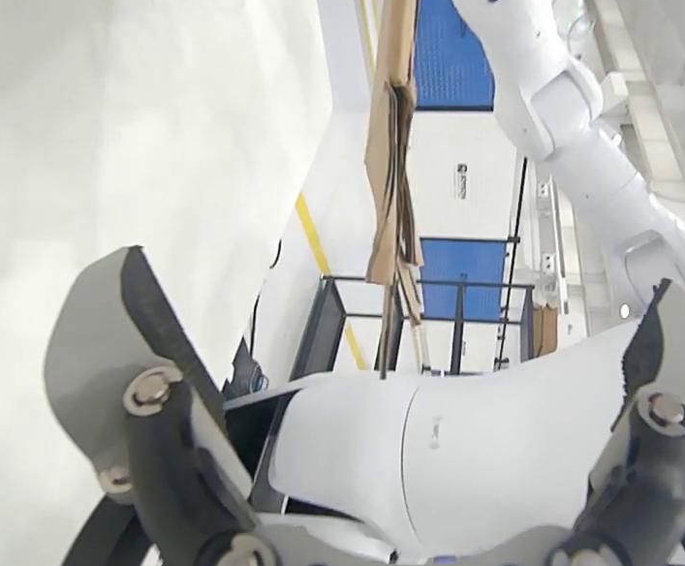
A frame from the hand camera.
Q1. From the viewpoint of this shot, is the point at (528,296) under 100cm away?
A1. no

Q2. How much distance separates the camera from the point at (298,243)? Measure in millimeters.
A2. 2150mm

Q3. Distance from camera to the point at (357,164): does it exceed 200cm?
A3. yes

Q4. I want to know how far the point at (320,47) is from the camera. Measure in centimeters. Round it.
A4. 66cm

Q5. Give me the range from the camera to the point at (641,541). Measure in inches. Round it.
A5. 2in

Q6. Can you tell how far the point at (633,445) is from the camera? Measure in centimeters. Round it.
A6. 7cm

